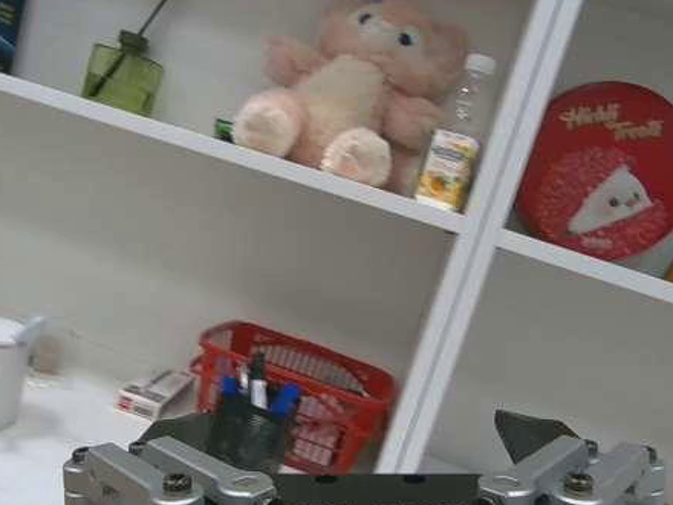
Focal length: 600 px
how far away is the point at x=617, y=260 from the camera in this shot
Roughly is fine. 67 cm
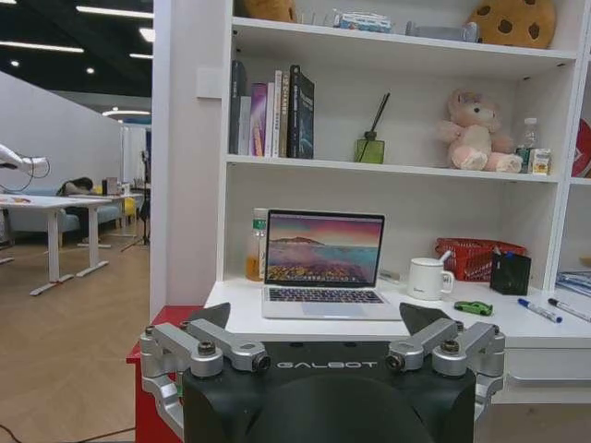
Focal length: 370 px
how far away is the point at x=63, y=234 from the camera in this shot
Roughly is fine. 436 cm
